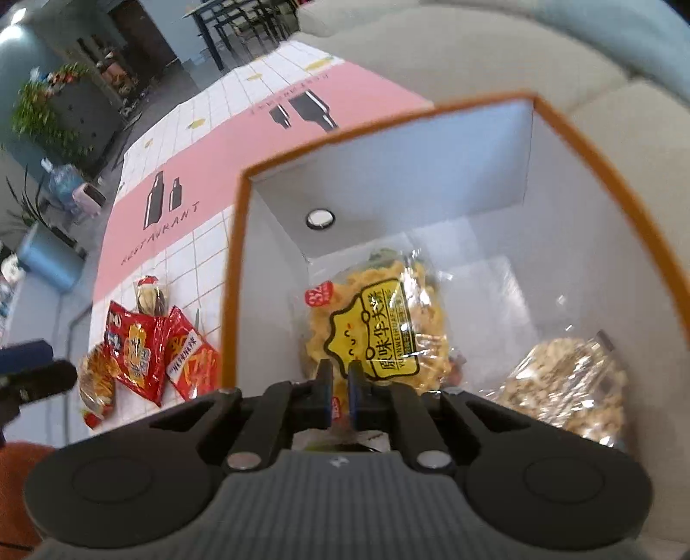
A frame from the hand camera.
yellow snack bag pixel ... (379, 327)
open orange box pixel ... (235, 275)
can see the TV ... no
